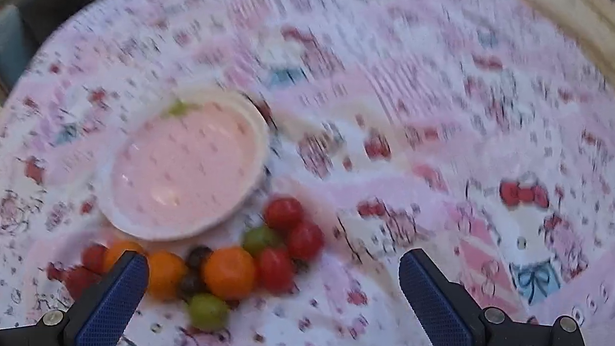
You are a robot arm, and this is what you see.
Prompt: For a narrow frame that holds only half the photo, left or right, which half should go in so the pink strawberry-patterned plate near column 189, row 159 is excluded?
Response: right

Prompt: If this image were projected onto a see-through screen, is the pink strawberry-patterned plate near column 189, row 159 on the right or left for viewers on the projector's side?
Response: left

